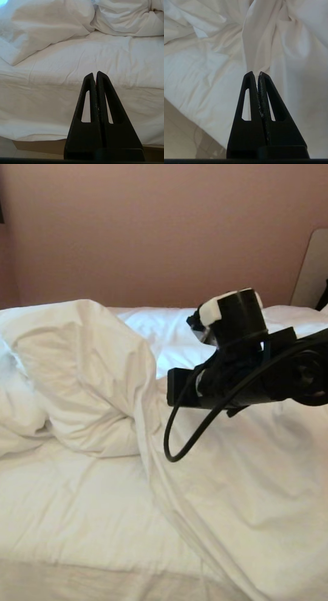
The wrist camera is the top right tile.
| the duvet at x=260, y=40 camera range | 197 mm |
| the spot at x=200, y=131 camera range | 1011 mm |
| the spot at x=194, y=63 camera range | 420 mm |
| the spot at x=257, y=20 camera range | 187 mm |
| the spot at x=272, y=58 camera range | 210 mm |
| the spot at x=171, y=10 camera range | 378 mm |
